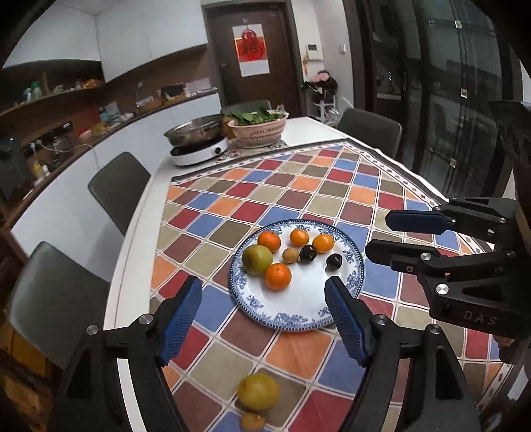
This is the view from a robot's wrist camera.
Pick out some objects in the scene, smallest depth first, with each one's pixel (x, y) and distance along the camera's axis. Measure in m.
1. blue and white plate: [302, 306]; 0.270 m
2. orange tangerine: [278, 276]; 0.285 m
3. dark round fruit: [334, 262]; 0.299 m
4. dark round fruit: [308, 253]; 0.318 m
5. small brown fruit: [290, 255]; 0.323 m
6. orange tangerine: [269, 239]; 0.339 m
7. metal pan: [200, 131]; 0.647 m
8. gray chair: [384, 134]; 0.652 m
9. gray chair: [118, 187]; 0.682 m
10. white induction cooker: [195, 154]; 0.688 m
11. pink plastic basket: [264, 134]; 0.709 m
12. green leafy vegetable: [263, 116]; 0.804 m
13. gray chair: [251, 106]; 1.198 m

